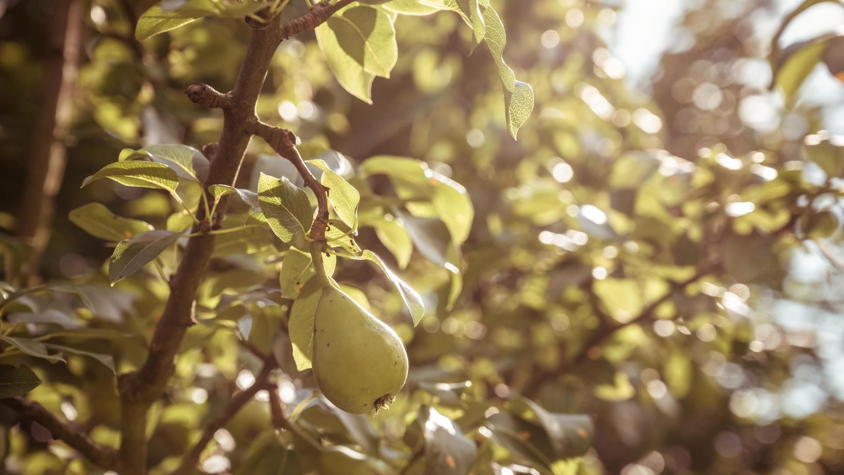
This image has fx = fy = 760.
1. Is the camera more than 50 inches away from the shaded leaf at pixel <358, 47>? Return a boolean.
False
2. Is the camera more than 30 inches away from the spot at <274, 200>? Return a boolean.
False
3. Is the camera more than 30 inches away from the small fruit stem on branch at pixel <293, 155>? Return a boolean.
False
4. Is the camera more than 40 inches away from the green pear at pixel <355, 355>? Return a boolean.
False
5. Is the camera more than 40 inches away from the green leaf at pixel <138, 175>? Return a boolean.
False
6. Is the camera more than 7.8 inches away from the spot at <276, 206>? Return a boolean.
True
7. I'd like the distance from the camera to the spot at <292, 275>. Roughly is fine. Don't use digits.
Nineteen inches.
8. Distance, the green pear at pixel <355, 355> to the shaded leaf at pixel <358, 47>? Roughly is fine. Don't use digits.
Nine inches.
